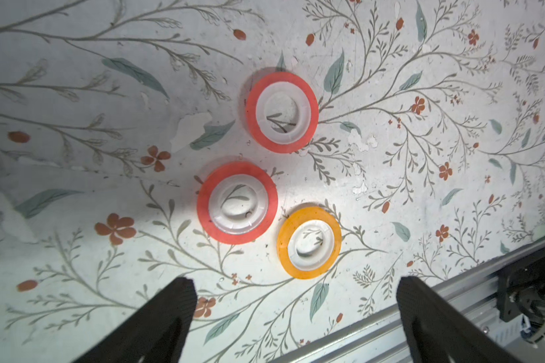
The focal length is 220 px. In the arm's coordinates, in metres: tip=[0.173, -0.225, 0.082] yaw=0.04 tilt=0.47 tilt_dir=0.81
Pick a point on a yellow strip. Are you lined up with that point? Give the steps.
Yellow strip: pixel (305, 215)
Where the gripper would land: (269, 224)
Offset right in the image ≈ 0.029 m
Offset up in the image ≈ 0.001 m
Image right, in the arm's axes = (cos(yaw), sin(yaw)) = (cos(0.04), sin(0.04)) = (0.999, 0.040)
Image up, in the arm's axes = (-sin(yaw), cos(yaw)) = (-0.040, 0.999)
Move = offset right · image right + offset up · image up = 0.029 · (0.999, 0.040) + 0.001 · (-0.040, 0.999) = (0.029, 0.002) m
New position = tip + move = (0.173, -0.225) + (0.029, 0.002) = (0.202, -0.223) m
Length of the move = √(0.029² + 0.002²) = 0.029 m
Lined up (within 0.02 m)? 0.029 ≥ 0.02, so no
